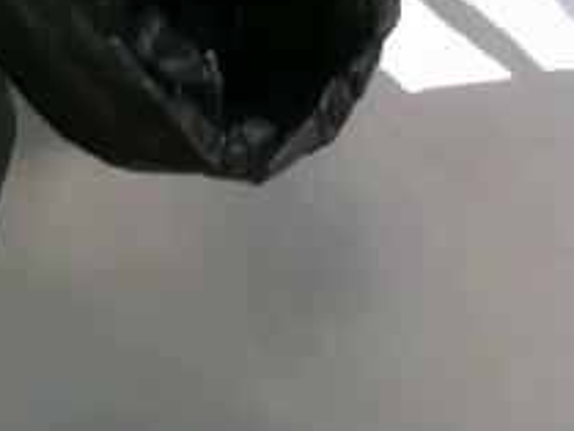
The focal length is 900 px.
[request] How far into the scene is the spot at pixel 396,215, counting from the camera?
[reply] 89.8 centimeters
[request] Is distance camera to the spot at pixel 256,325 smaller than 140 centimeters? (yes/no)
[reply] Yes
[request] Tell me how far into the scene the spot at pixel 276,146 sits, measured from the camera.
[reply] 53.6 centimeters
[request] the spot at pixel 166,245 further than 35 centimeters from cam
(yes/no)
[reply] Yes
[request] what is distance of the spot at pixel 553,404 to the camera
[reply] 103.9 centimeters
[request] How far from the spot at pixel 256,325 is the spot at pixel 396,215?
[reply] 19.1 centimeters
